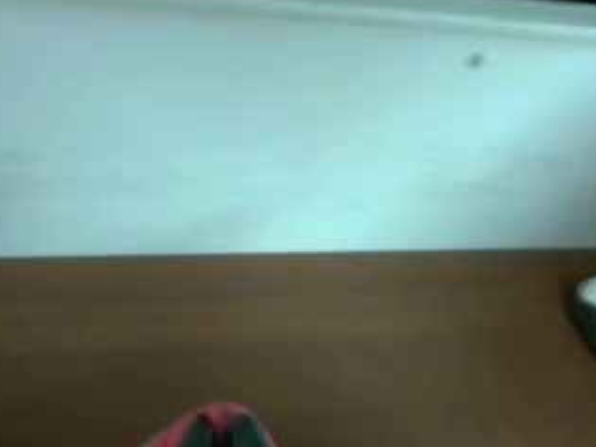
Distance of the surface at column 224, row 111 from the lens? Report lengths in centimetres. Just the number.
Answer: 70.5
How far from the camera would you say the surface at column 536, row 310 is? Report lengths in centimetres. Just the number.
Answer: 95.6
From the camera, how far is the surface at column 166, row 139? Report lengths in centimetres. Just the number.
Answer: 71.0
